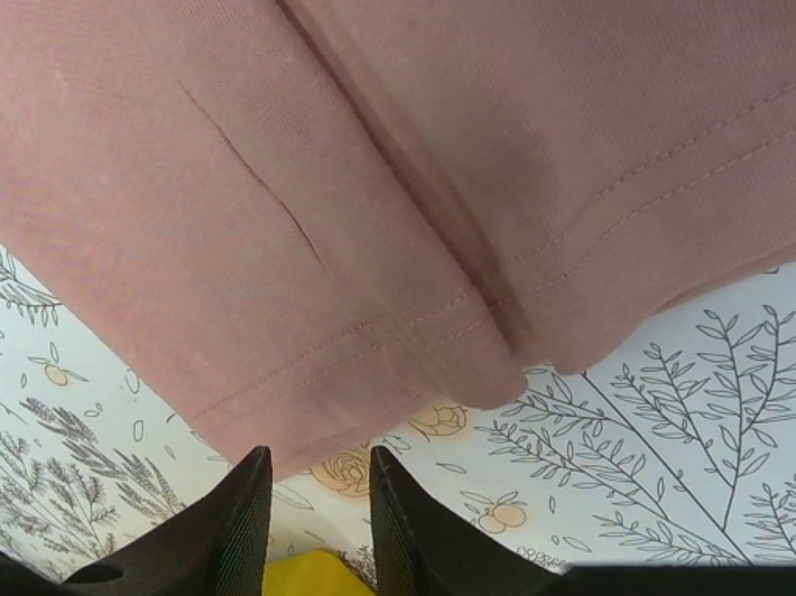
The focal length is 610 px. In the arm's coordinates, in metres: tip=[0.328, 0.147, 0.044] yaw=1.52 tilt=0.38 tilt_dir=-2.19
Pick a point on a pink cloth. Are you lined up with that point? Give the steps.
Pink cloth: pixel (329, 213)
Going straight down, the gripper lands at: (350, 394)
Error right in the picture ~ -0.007 m
Error up in the picture ~ 0.052 m
Picture right, in the arm's axes = (cos(yaw), sin(yaw)) = (cos(1.52), sin(1.52)) = (0.051, 0.999)
Picture up, in the arm's axes = (-sin(yaw), cos(yaw)) = (-0.999, 0.051)
Move = error right * picture right + error up * picture up = -0.007 * (0.051, 0.999) + 0.052 * (-0.999, 0.051) = (-0.052, -0.004) m
New position = tip + move = (0.328, 0.147) + (-0.052, -0.004) = (0.276, 0.143) m
Distance to move = sqrt((-0.052)**2 + (-0.004)**2) = 0.052 m
Lined up (within 0.02 m)? 0.052 >= 0.02, so no
